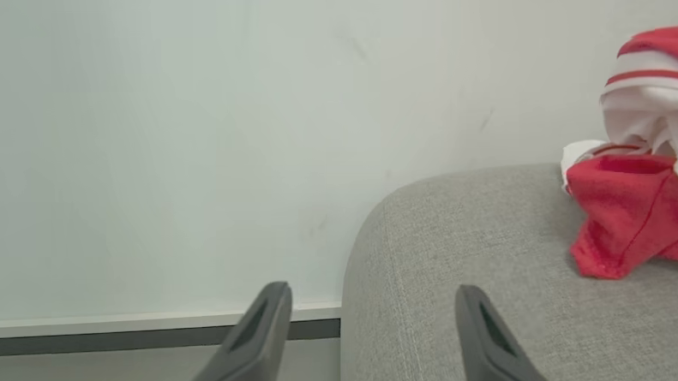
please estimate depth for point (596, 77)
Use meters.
0.501 meters

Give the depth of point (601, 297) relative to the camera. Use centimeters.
19.7 centimeters

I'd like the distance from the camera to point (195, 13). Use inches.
19.0 inches

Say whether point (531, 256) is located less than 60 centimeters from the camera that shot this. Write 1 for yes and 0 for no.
1

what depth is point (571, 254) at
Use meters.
0.233 meters

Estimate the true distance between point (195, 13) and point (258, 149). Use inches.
6.0 inches

